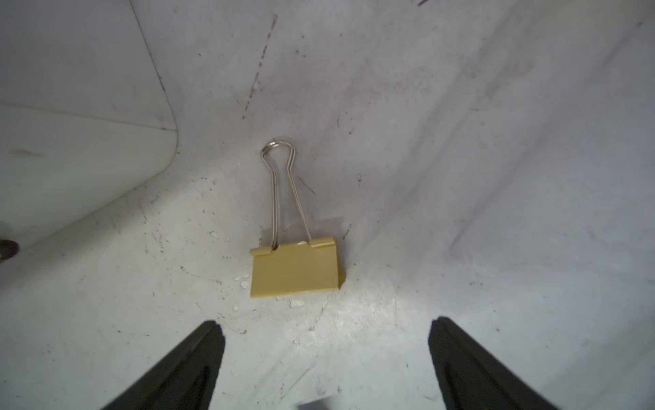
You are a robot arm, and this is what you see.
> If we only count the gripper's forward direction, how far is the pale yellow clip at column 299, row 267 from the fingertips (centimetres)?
Around 3.5 cm forward.
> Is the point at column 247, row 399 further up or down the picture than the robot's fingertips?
The point at column 247, row 399 is further down in the picture.
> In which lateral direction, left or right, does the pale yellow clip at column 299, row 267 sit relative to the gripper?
Left, no doubt.
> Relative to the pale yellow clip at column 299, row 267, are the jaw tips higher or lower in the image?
The jaw tips are lower in the image.
